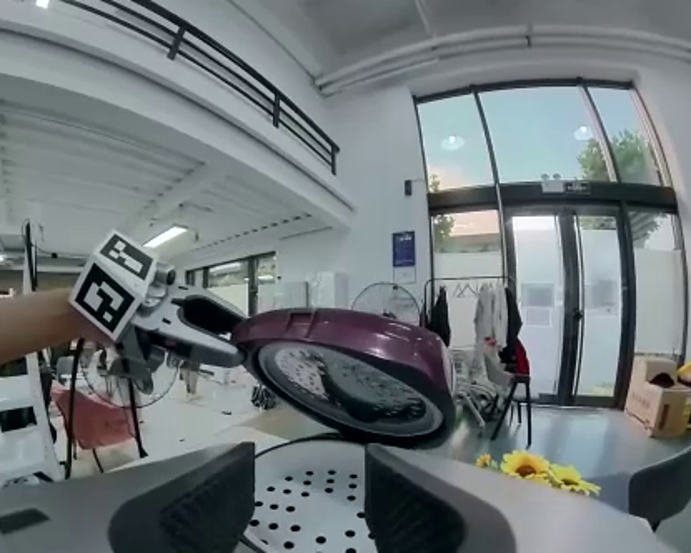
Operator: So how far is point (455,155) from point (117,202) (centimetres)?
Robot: 451.2 cm.
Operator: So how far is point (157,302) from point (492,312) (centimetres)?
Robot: 286.0 cm.
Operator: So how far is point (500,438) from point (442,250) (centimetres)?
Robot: 227.7 cm.
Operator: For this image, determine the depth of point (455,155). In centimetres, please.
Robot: 335.2 cm.
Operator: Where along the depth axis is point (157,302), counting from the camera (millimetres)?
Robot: 217 mm.
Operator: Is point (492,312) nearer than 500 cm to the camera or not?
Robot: Yes.
